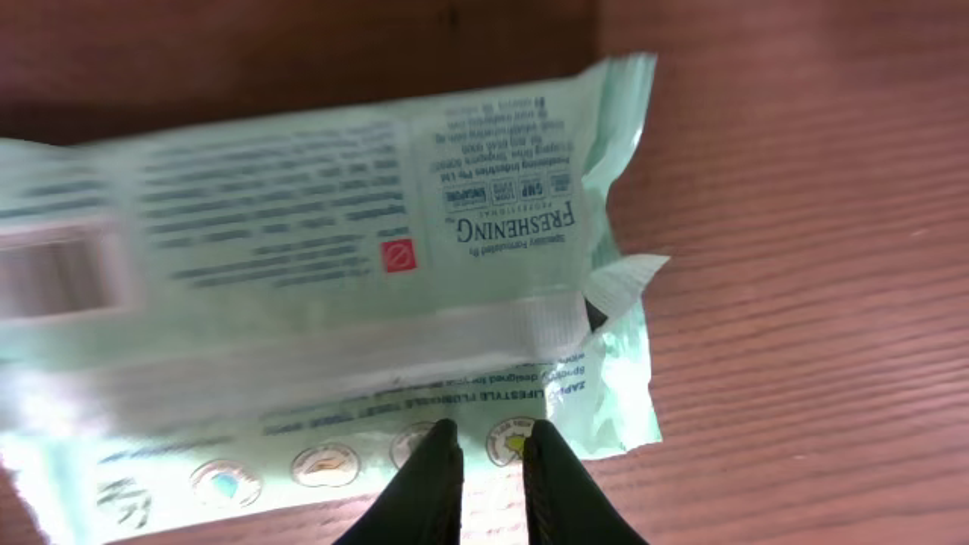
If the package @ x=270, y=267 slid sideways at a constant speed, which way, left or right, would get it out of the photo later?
Right
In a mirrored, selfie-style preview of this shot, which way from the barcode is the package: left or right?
Left
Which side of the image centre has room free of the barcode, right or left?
Right
